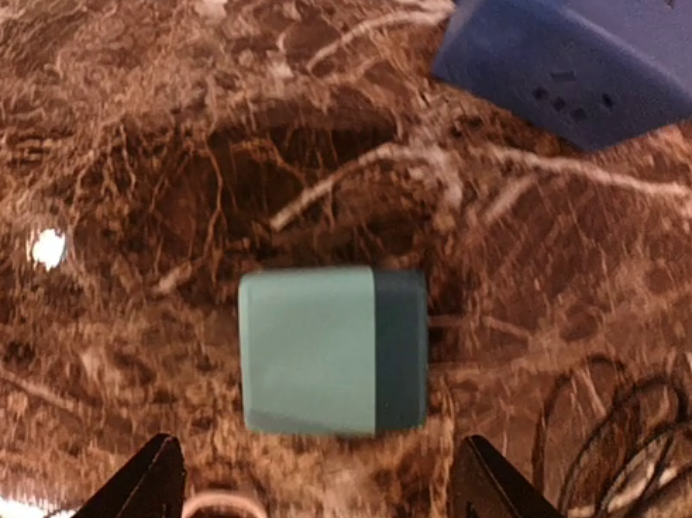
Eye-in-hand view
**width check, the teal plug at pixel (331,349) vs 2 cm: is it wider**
Yes

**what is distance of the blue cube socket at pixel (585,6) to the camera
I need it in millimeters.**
Roughly 82 mm

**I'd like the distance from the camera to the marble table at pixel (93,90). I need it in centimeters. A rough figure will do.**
Roughly 14 cm

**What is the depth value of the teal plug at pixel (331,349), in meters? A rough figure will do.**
Roughly 0.11 m

